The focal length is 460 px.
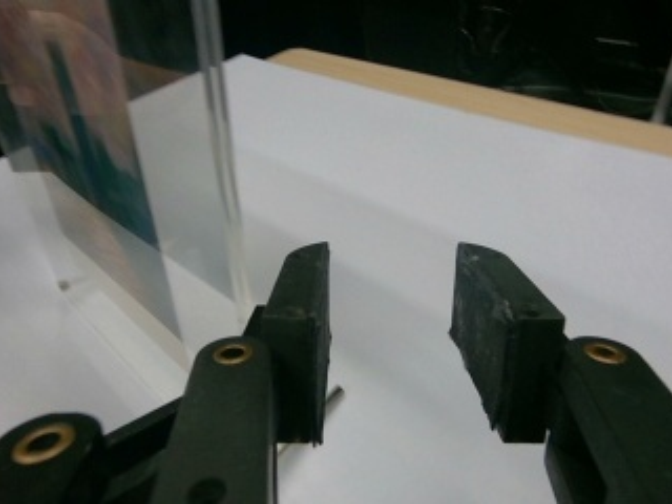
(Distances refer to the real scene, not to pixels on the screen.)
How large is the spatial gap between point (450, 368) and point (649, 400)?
213 mm

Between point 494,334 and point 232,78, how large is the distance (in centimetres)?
68.3

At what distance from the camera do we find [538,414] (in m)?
0.075

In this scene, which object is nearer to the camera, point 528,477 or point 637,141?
point 528,477

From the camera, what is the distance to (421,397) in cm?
25.3

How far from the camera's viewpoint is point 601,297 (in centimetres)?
28.3

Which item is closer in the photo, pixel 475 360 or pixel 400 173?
pixel 475 360

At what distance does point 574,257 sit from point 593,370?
280mm

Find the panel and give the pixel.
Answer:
(99, 158)

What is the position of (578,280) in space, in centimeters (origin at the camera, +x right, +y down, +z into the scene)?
(16.1, 1.9, 29.5)

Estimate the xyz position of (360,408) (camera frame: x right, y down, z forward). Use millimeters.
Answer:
(14, 87, 254)

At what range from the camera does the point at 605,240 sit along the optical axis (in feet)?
1.039

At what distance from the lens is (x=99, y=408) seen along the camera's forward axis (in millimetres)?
282

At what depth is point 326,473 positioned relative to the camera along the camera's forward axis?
0.757ft

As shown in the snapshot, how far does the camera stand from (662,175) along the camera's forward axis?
0.357 m

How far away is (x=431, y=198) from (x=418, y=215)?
2.6 cm

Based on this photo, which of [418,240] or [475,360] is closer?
[475,360]

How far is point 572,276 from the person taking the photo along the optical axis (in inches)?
11.77
